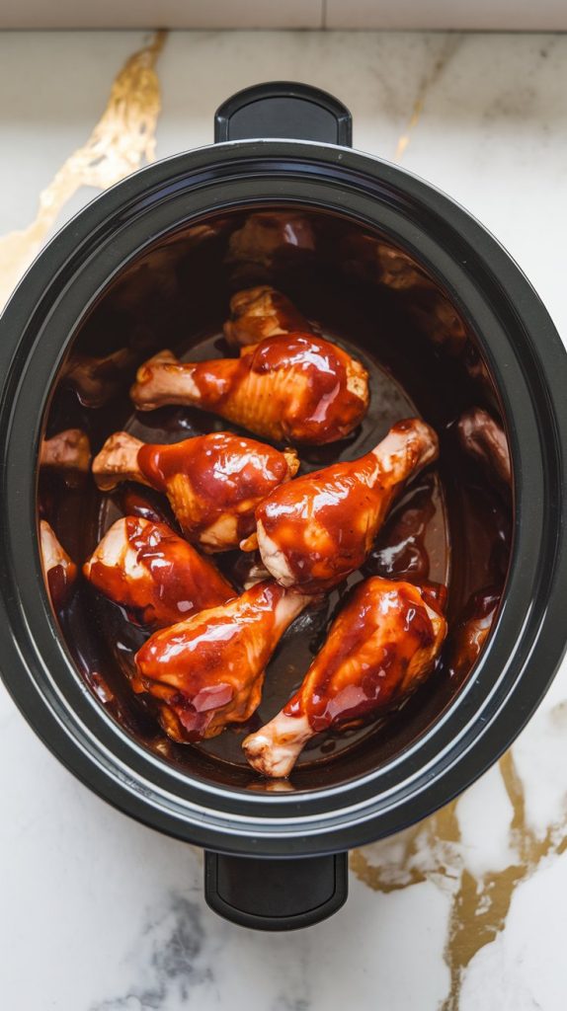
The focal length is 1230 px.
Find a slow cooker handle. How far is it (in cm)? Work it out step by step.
Position in the image: (276, 889)
Opposite edges: (205, 890), (348, 889)
Size in pixels = sqrt((348 - 205)^2 + (890 - 889)^2) = 143 px
Physical size ≈ 7.3 cm
Depth = focal length * physical size / size in pixels = 1230 * 7.3 / 143 = 62.8 cm
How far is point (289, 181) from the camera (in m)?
0.644
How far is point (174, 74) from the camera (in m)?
0.777
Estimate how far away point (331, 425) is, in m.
0.712
